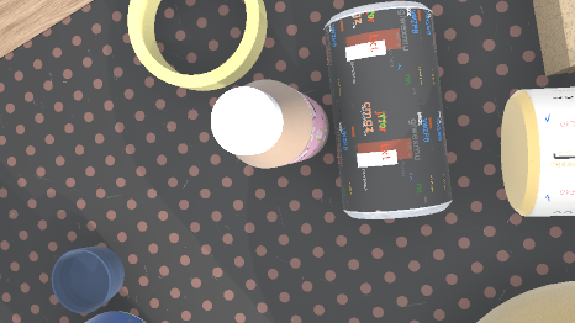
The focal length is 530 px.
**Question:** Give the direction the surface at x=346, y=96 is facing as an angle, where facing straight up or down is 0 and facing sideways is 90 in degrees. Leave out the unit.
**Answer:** 44

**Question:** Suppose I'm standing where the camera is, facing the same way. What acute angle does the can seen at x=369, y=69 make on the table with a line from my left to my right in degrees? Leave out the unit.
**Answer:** 84

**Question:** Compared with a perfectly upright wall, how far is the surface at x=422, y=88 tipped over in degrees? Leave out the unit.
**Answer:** 50

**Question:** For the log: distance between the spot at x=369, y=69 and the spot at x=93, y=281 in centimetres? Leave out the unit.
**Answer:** 26

